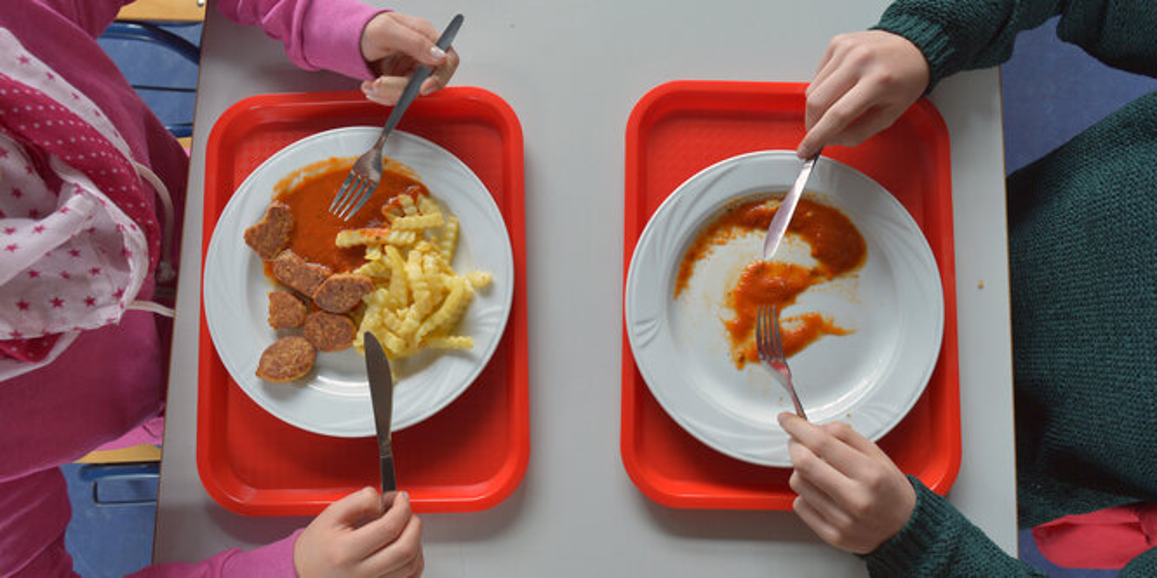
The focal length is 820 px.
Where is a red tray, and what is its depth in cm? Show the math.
Location: (430, 446)
Edge pixels: (357, 488), (385, 108)
Apparent size = sqrt((385 - 357)**2 + (488 - 108)**2) = 381 px
Actual size ~ 32.7 cm
Distance = focal length * actual size / apparent size = 820 * 32.7 / 381 = 70.4 cm
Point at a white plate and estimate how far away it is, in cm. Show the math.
Location: (827, 364)
Edge pixels: (625, 312), (942, 315)
Apparent size = sqrt((942 - 625)**2 + (315 - 312)**2) = 317 px
Actual size ~ 26.1 cm
Distance = focal length * actual size / apparent size = 820 * 26.1 / 317 = 67.5 cm
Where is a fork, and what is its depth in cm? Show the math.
Location: (373, 155)
Edge pixels: (338, 216), (458, 14)
Apparent size = sqrt((458 - 338)**2 + (216 - 14)**2) = 235 px
Actual size ~ 19.3 cm
Distance = focal length * actual size / apparent size = 820 * 19.3 / 235 = 67.3 cm
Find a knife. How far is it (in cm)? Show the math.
Location: (381, 406)
Edge pixels: (371, 333), (390, 490)
Apparent size = sqrt((390 - 371)**2 + (490 - 333)**2) = 158 px
Actual size ~ 11.9 cm
Distance = focal length * actual size / apparent size = 820 * 11.9 / 158 = 61.8 cm
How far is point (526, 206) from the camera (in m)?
0.713
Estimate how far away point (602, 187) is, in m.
0.715
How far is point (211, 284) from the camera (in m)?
0.674
